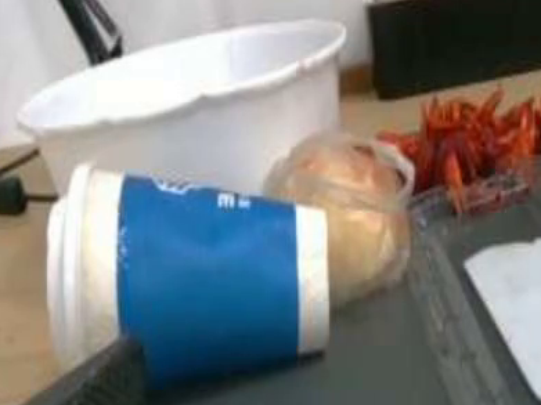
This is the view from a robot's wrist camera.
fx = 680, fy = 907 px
**Question:** Let me know the depth of the surface at x=457, y=166. Use a full sentence.
**Answer:** The scene depth at the surface at x=457, y=166 is 0.431 meters.

**Question:** What is the distance between the surface at x=86, y=213 and the surface at x=426, y=22, measured point to point? Use a full sentence.
**Answer:** Measured in 3D, the distance from the surface at x=86, y=213 to the surface at x=426, y=22 is 0.473 meters.

**Question:** Work out which of the surface at x=86, y=213 and the surface at x=92, y=29 is closer to the camera. Use a full sentence.
**Answer:** Comparing the surface at x=86, y=213 with the surface at x=92, y=29, the nearer to the camera is the surface at x=86, y=213.

**Question:** Looking at this photo, is the surface at x=269, y=307 or the surface at x=426, y=22 farther from where the picture was taken? Use a full sentence.
**Answer:** Measured from the camera, the farther of the surface at x=269, y=307 and the surface at x=426, y=22 is the surface at x=426, y=22.

**Question:** How far is the surface at x=92, y=29 located from the surface at x=190, y=196? Use a full sentence.
**Answer:** The 3D distance between the surface at x=92, y=29 and the surface at x=190, y=196 comes to 0.427 meters.

**Question:** Find the depth of the surface at x=429, y=302. Use a full sentence.
**Answer:** The picture puts the surface at x=429, y=302 at a depth of 0.338 meters.

